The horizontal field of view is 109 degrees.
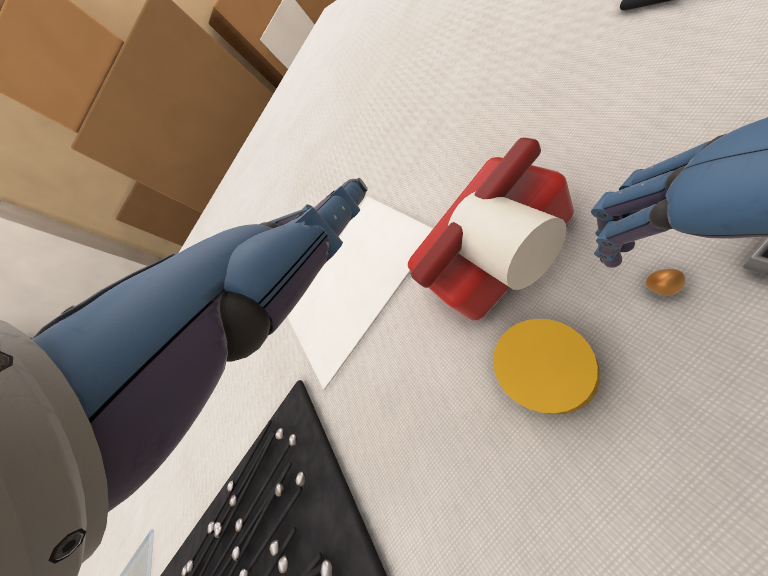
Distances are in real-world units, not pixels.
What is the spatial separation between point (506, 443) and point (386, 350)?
0.815 feet

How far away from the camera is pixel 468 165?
567 mm

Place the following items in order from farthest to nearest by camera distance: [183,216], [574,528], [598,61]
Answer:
[183,216], [598,61], [574,528]

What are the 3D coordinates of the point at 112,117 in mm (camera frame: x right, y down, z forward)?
(-2112, -1327, 2124)

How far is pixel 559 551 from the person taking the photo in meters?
0.29

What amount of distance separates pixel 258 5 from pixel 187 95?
0.98 meters

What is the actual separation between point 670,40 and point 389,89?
721 millimetres

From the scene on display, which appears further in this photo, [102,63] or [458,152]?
[102,63]

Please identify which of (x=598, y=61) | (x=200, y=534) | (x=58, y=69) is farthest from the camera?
(x=58, y=69)

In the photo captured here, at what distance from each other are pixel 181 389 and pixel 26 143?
162.90 inches

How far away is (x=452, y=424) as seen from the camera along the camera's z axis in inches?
15.89

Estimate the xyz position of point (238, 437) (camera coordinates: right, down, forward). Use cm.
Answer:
(-40.0, 41.1, 75.1)

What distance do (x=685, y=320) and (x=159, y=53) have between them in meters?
3.29

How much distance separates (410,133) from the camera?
0.74 meters

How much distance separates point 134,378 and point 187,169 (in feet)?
10.55

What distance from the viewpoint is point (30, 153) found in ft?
8.08

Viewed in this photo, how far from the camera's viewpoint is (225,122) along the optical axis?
249.1 cm

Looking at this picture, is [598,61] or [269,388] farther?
[269,388]

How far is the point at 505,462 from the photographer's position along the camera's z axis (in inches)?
13.62

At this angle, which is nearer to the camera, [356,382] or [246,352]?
[246,352]

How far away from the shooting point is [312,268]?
0.11 m

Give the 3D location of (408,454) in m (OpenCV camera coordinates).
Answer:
(0.039, 0.262, 0.430)

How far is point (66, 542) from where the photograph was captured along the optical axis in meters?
0.04
